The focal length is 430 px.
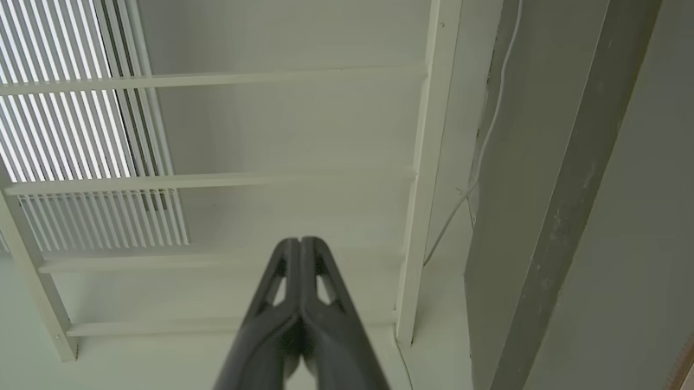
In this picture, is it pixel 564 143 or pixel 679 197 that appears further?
pixel 564 143

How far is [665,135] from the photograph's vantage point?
0.608 metres

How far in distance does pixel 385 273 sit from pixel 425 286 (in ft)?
0.354

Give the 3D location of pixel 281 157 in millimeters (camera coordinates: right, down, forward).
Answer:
(-165, -94, 1064)

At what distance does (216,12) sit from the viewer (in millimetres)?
884

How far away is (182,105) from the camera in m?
0.969

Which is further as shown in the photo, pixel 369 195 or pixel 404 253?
pixel 369 195

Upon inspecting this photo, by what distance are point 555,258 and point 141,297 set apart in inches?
37.88

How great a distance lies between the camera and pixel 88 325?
100.5cm

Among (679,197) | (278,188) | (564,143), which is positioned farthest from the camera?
(278,188)

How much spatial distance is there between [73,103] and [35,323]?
0.652 meters

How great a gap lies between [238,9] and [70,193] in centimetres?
55.0

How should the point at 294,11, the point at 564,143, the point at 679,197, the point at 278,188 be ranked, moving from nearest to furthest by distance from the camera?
the point at 679,197
the point at 564,143
the point at 294,11
the point at 278,188

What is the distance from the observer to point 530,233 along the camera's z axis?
31.90 inches

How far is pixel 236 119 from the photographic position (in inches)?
39.47

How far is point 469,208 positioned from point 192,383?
0.828 m

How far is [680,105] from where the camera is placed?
584mm

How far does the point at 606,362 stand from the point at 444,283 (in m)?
0.438

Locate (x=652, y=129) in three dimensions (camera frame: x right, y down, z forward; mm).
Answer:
(411, -88, 629)

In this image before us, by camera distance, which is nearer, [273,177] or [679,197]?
[679,197]

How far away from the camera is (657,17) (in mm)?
613

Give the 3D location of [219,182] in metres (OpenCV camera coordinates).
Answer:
(-0.244, -0.025, 0.792)

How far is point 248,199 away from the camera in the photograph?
42.64 inches
